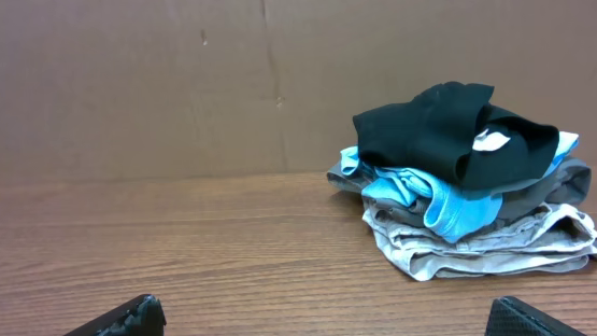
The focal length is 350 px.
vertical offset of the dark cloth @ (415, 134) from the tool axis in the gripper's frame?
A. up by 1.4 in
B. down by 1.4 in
B
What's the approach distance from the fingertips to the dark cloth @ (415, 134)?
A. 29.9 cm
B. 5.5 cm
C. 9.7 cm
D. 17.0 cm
A
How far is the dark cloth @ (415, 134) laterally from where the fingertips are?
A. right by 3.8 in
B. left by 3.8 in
A
